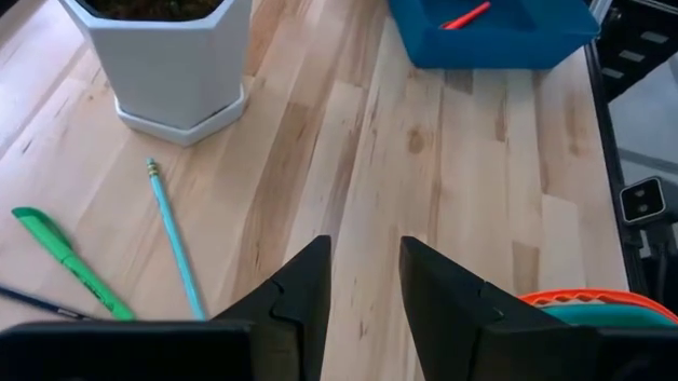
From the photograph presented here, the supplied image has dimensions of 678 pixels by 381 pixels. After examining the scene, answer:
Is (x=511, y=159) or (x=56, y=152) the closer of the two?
(x=56, y=152)

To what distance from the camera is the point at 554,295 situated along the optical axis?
0.848 feet

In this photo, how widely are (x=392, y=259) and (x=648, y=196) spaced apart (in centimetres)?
29.5

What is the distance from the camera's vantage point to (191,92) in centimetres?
29.5

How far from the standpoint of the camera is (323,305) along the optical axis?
0.081 meters

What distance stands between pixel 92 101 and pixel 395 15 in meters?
0.387

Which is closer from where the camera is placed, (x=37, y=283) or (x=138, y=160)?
(x=37, y=283)

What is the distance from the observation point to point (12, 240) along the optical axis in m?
0.284

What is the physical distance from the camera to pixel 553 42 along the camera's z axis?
451 mm

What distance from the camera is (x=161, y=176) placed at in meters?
0.331

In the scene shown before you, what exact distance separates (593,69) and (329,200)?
47.5 cm

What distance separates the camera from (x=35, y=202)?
0.300 m

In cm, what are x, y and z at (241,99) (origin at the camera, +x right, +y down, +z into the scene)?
(-10.0, -9.3, 35.9)

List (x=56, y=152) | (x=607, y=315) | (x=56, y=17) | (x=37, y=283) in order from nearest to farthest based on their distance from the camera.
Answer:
1. (x=607, y=315)
2. (x=37, y=283)
3. (x=56, y=152)
4. (x=56, y=17)

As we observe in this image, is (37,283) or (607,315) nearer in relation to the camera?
(607,315)

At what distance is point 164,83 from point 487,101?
1.243ft

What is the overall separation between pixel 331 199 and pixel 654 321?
269 millimetres

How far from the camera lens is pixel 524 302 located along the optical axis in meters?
0.066

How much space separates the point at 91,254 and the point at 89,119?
0.140 m

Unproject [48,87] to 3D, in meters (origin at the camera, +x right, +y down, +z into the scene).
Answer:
(-0.294, -0.103, 0.350)

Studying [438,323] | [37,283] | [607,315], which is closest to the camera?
[438,323]

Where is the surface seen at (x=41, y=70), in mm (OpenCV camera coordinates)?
(-306, -123, 357)

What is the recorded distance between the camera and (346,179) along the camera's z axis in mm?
367
